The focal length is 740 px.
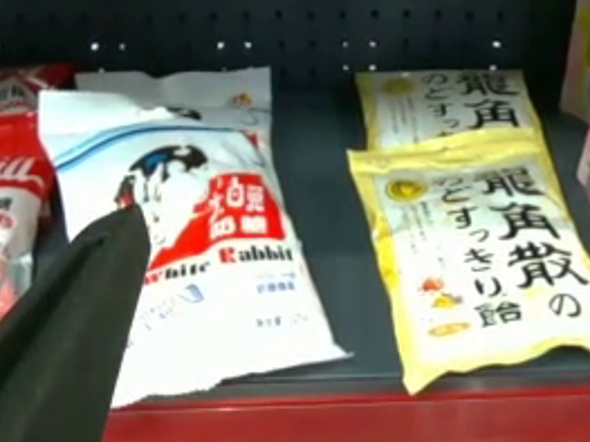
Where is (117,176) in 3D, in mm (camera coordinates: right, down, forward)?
(-90, -22, 399)

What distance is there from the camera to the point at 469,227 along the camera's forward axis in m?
0.402

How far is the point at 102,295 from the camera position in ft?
0.371

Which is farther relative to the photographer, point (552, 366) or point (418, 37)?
point (418, 37)

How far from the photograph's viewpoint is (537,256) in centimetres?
38.5

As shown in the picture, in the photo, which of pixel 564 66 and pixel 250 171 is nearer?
pixel 250 171

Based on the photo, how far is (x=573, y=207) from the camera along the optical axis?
44.5cm

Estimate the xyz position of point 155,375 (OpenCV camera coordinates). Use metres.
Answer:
(-0.062, 0.071, 0.344)

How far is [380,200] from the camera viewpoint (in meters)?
0.430

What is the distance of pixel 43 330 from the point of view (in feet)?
0.334

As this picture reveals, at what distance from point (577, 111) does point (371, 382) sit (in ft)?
0.896

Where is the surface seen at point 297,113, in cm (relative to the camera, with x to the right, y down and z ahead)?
(0.3, -7.4, 52.7)

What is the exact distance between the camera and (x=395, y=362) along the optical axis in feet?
1.195

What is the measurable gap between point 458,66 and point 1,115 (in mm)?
311

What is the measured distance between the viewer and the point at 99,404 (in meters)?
0.110

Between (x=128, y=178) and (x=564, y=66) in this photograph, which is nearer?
(x=128, y=178)

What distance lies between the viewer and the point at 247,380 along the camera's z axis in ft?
1.169

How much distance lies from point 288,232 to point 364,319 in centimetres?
6.1

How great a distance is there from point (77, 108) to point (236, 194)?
0.351 feet

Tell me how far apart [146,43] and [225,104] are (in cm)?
7.8

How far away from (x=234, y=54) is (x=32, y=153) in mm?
164
